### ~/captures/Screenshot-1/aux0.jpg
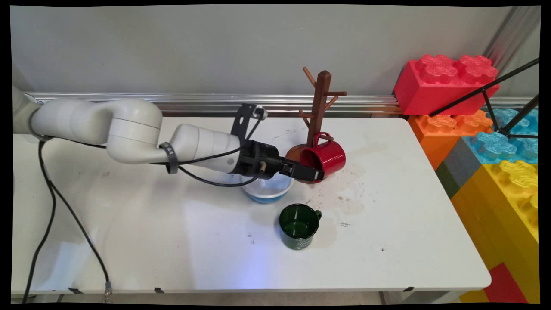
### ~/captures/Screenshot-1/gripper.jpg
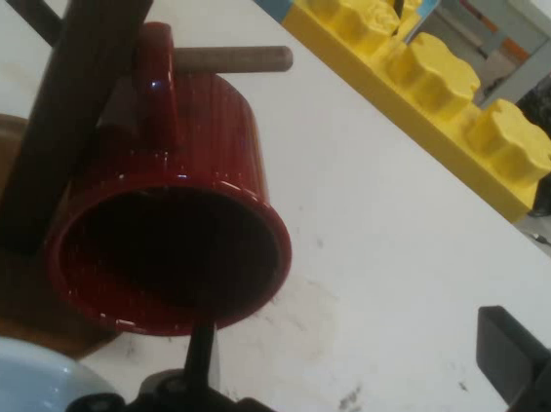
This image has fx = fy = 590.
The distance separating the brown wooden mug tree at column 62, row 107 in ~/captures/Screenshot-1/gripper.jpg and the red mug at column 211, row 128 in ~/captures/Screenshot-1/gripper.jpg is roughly 6cm.
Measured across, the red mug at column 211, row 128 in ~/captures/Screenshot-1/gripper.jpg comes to 9cm.
